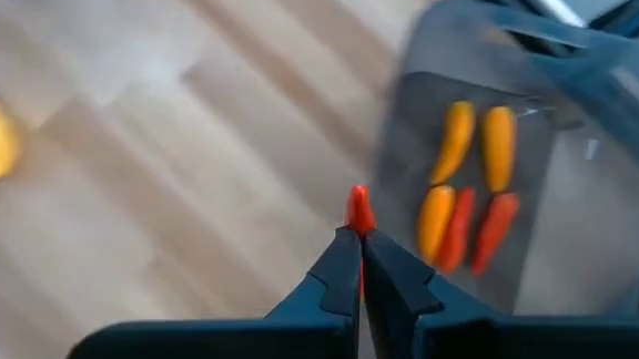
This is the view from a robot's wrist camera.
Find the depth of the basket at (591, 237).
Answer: 0.248 m
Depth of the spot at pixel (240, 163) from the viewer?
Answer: 0.250 m
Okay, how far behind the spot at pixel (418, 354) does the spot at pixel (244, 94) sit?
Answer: 0.192 m
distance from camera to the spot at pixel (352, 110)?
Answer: 0.250 m
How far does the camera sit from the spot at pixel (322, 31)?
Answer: 0.250 m
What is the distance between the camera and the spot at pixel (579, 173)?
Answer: 0.248 m
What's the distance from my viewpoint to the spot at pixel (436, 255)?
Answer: 0.237 m
